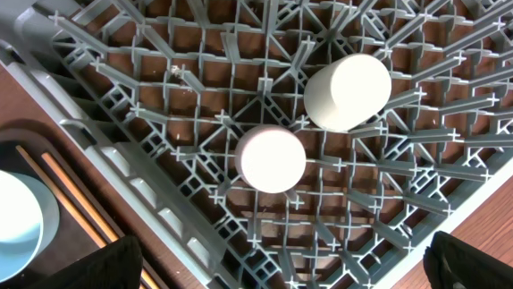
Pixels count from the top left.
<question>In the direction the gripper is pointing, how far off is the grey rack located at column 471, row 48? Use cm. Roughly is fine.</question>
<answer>31</answer>
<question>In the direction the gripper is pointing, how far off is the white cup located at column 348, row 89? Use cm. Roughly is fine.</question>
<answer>19</answer>
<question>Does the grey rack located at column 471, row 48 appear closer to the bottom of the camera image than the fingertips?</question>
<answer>no</answer>
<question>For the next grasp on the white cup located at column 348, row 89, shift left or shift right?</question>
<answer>right</answer>
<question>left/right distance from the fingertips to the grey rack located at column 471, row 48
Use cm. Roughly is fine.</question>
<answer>right 24</answer>
